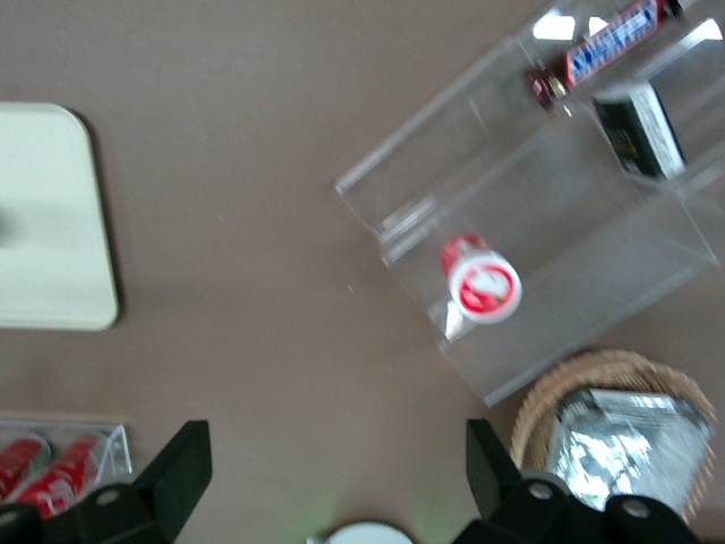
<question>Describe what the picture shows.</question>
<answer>A robot gripper's view looks down on a brownish surface with a clear plastic holder containing a candy bar and other small items, a round basket holding a silvery packet, red cans in a clear bin, and a white flat object.</answer>
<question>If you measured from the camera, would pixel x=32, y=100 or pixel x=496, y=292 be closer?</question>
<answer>pixel x=496, y=292</answer>
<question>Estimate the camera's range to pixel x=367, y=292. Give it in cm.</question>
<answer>53.5 centimeters</answer>
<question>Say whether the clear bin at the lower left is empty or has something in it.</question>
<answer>It has red cans in it.</answer>
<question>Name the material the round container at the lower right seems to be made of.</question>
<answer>Woven natural fiber</answer>
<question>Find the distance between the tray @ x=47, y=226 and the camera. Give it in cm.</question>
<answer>51.5 centimeters</answer>
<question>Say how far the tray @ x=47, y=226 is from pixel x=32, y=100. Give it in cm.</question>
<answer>14.1 centimeters</answer>
